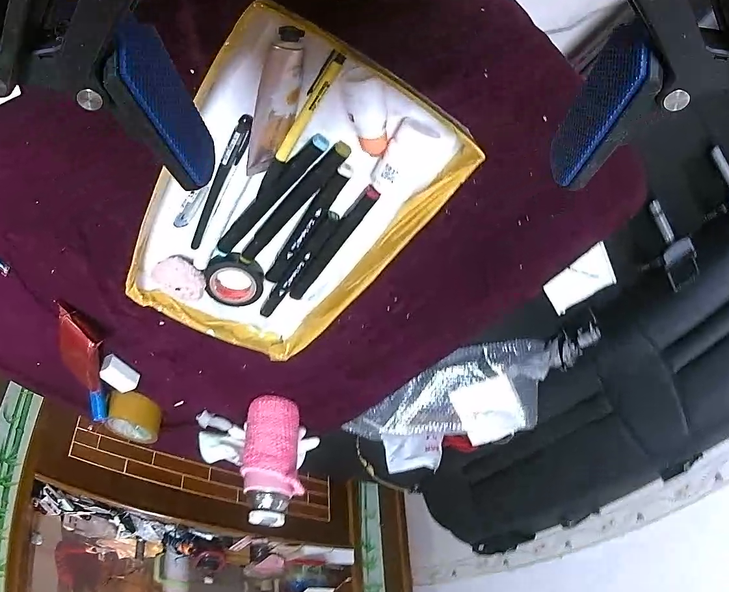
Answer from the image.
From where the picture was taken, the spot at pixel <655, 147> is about 0.585 m away.
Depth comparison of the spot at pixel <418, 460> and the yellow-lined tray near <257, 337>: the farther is the spot at pixel <418, 460>.
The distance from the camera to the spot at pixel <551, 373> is 1.066 m.
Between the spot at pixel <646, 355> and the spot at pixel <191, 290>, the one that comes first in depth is the spot at pixel <191, 290>.
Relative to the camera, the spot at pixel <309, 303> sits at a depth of 0.398 m.
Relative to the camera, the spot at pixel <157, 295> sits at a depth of 0.359 m.
